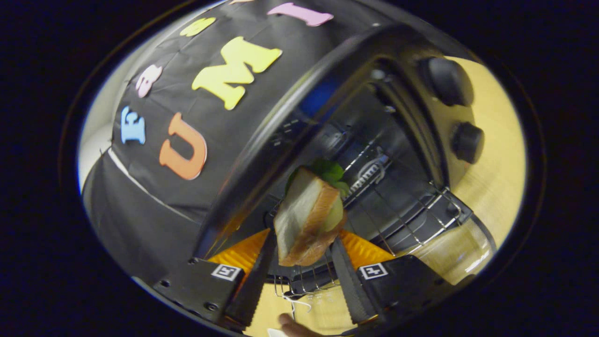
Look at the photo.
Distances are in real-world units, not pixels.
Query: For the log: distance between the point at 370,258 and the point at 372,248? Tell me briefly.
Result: That's roughly 0.012 metres.
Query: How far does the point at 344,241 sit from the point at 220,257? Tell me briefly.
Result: Straight line: 0.094 metres.
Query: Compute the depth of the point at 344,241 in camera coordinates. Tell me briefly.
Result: The depth is 0.103 metres.
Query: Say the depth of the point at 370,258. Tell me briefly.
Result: 0.076 metres from the camera.
